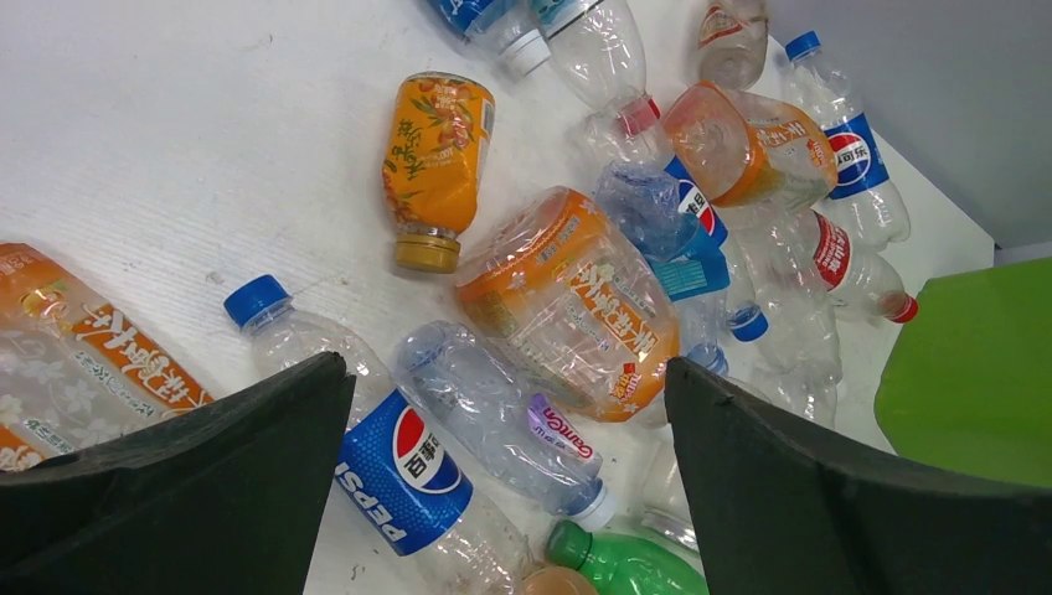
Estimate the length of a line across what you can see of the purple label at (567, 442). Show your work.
Real size ≈ 5.5 cm
Opposite edges: (530, 407), (588, 461)
Size in the image = √((588 - 530)² + (461 - 407)²) = 79 px
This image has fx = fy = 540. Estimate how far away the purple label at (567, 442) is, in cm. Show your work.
Depth = focal length × real size / size in the image = 540 × 5.5 / 79 = 37.6 cm
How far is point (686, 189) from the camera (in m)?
0.403
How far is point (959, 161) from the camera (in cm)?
66.2
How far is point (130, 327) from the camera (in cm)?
27.2
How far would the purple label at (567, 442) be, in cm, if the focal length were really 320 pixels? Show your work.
Depth = focal length × real size / size in the image = 320 × 5.5 / 79 = 22.3 cm
